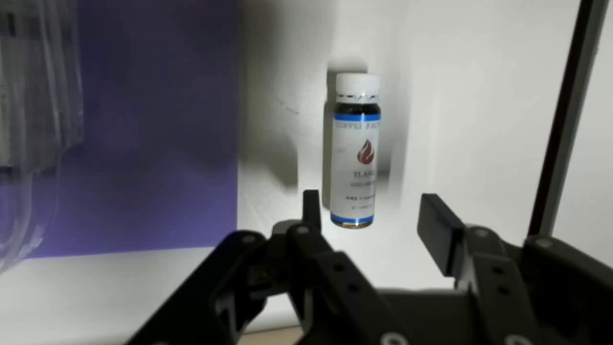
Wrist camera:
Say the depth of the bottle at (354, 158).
178 millimetres
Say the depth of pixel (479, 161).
213 millimetres
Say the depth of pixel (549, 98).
211 millimetres
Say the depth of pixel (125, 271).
189 millimetres
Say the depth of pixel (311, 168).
194 millimetres
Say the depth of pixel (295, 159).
190 millimetres
